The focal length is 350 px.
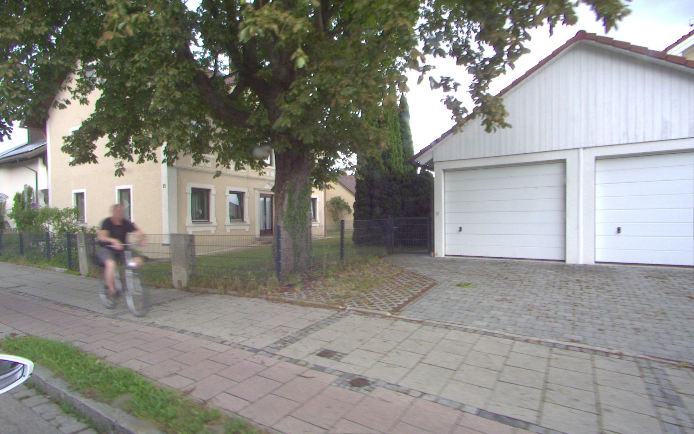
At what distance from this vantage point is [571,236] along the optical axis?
314 inches

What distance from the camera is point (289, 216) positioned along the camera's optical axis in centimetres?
769

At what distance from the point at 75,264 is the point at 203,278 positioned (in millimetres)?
6424

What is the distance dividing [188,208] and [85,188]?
247 inches

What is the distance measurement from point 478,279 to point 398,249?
5450mm

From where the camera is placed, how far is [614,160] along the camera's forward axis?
7.68m

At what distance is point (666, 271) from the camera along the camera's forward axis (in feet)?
22.9

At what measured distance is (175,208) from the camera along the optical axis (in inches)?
539

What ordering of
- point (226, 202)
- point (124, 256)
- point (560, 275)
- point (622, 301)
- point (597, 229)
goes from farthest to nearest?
point (226, 202) > point (597, 229) > point (560, 275) > point (124, 256) > point (622, 301)

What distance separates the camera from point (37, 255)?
476 inches

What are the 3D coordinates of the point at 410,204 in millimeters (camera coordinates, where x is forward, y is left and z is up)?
(13412, -2391, 702)

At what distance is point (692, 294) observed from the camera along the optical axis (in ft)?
17.8

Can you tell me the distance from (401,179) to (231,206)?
328 inches

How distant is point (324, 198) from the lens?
2294 centimetres

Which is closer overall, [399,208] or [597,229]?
[597,229]

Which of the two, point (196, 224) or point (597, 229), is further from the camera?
point (196, 224)

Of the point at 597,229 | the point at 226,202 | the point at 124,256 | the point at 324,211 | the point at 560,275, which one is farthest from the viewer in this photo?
the point at 324,211

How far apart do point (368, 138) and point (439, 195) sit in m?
4.16

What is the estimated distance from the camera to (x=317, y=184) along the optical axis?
8.61m

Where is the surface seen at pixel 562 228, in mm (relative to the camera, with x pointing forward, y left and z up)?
(8186, -4965, -116)

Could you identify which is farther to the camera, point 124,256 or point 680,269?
point 680,269

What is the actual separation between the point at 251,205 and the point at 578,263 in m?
13.7

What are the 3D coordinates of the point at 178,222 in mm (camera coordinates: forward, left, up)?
(13815, 6597, 57)
